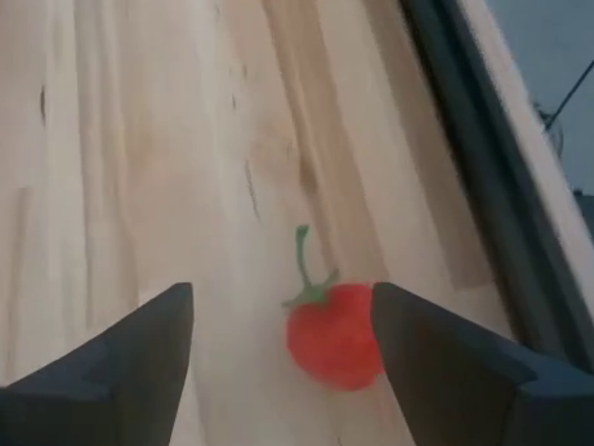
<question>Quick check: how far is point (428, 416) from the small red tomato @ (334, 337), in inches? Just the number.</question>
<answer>2.6</answer>
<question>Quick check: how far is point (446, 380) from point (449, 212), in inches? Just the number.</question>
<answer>5.0</answer>
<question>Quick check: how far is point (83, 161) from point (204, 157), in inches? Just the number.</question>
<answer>2.7</answer>
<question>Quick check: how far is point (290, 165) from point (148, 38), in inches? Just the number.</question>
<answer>4.6</answer>
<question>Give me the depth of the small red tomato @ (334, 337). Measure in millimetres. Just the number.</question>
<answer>150</answer>
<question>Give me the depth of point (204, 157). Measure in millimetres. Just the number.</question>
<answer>209</answer>
